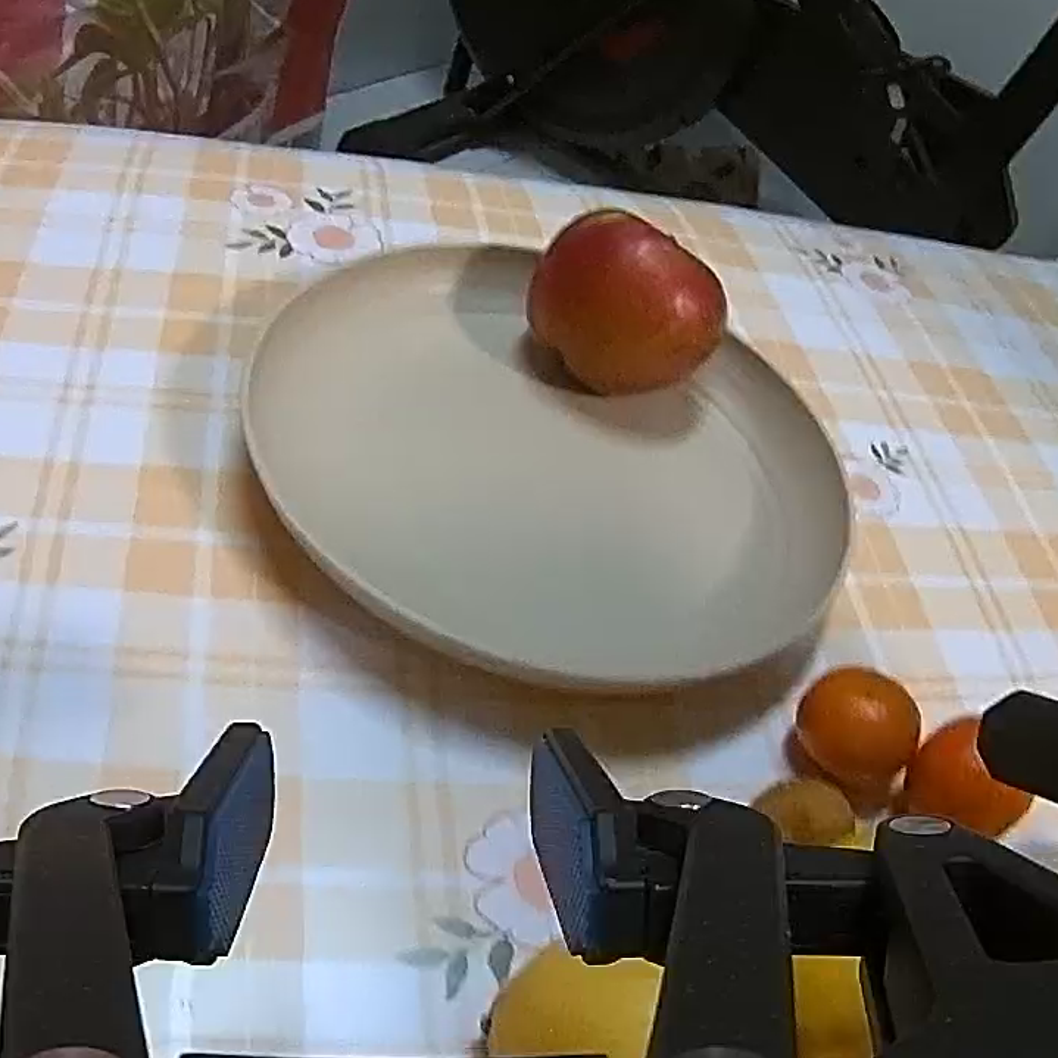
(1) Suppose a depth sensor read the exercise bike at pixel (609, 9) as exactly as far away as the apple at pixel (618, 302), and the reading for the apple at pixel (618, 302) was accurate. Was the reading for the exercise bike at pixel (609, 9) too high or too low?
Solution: too low
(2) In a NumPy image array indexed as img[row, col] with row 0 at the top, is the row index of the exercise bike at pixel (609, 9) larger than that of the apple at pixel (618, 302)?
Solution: no
